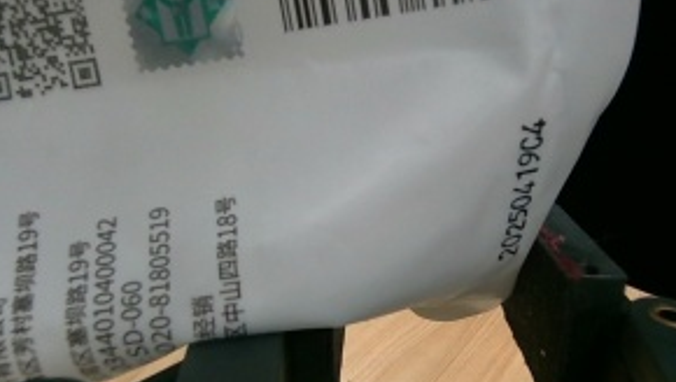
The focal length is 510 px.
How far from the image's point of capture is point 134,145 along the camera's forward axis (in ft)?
0.21

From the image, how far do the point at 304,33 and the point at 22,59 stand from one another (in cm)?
3.4

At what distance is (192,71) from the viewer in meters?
0.06

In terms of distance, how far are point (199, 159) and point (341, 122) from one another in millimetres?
18

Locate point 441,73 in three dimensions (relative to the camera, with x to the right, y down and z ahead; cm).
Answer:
(1.3, -1.4, 6.0)

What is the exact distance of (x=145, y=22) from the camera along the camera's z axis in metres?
0.06

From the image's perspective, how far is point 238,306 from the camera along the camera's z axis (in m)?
0.06

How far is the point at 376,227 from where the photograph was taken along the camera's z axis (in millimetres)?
60

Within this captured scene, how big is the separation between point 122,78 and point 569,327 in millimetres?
67

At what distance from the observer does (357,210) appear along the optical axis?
0.06 meters

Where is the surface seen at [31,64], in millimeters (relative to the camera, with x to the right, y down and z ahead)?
(-37, -15, 64)

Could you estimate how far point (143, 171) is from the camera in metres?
0.06

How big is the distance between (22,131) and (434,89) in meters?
0.05

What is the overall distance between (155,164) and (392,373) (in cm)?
23.6

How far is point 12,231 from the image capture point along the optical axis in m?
0.06

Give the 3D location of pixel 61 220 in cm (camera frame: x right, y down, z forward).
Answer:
(-3.4, 0.4, 6.4)

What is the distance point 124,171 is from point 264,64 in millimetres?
22

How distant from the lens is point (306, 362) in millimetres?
69
